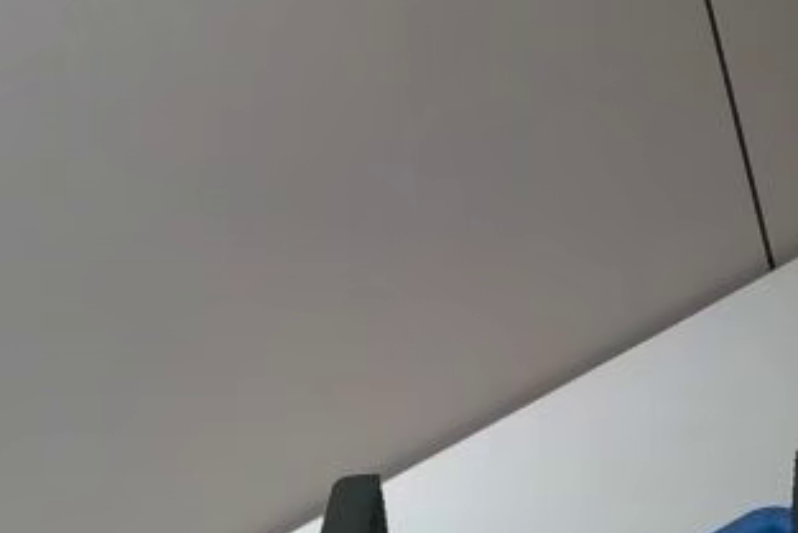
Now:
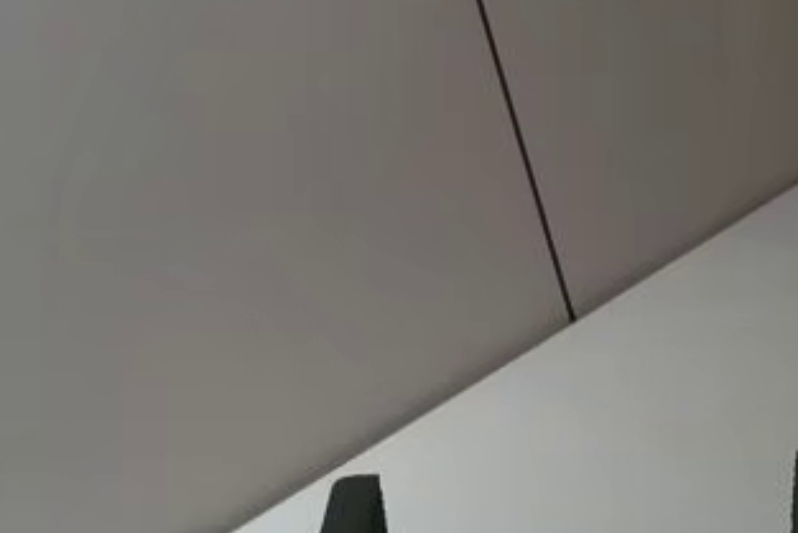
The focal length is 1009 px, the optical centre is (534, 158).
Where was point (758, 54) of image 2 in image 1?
out of view
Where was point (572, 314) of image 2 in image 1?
[771, 262]
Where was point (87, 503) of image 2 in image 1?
[319, 416]
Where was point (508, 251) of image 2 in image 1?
[711, 198]
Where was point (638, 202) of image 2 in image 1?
out of view
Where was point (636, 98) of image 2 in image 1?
out of view
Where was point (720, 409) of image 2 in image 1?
out of view
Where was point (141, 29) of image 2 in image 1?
out of view
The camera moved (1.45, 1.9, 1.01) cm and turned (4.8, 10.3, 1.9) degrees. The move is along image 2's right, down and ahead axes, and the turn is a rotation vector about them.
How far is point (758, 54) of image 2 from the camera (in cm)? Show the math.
In image 1: out of view, so can't triangulate
Depth: about 76.1 cm
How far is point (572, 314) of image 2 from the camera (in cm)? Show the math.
In image 1: (771, 262)
Lens distortion: small
With the camera's turn undone = (771, 262) rotated by (-4.8, -10.3, -1.9) degrees = (592, 340)
Parallax in y = 340 - 314 = 26 px
Pixels from centre = 340 - 158 = 182 px
Depth = (focal length * move down - pixels from centre * move ahead) / parallax = (1009 * 1.9 - 182 * 1.01) / 26 = (1917.1 - 183.82) / 26 = 1733.28 / 26 = 66.7 cm
